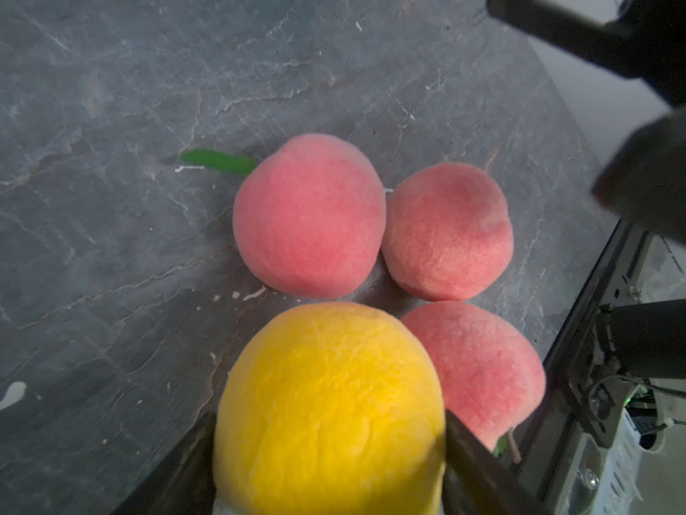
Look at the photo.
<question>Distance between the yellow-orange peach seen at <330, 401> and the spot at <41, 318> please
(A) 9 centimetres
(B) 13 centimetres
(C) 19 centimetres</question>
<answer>B</answer>
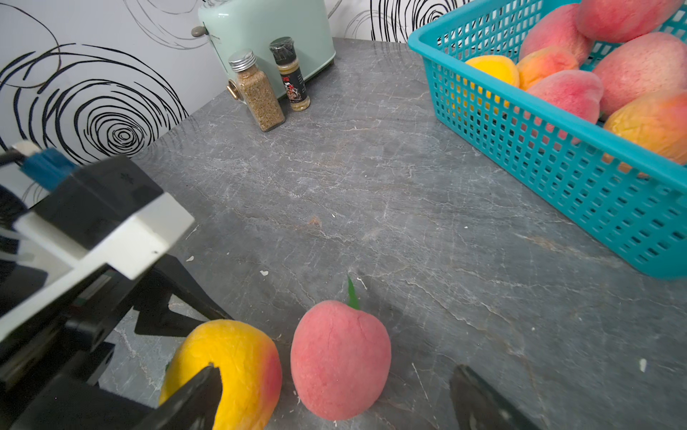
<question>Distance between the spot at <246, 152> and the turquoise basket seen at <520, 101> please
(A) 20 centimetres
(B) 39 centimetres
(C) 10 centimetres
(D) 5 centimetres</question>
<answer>B</answer>
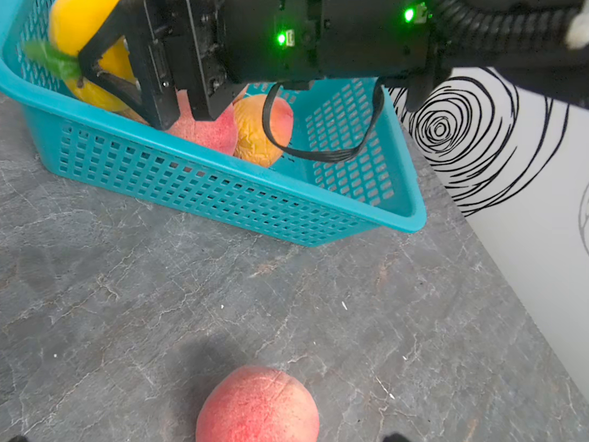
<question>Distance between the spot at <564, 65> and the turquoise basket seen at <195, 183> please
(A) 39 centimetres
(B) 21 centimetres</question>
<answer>B</answer>
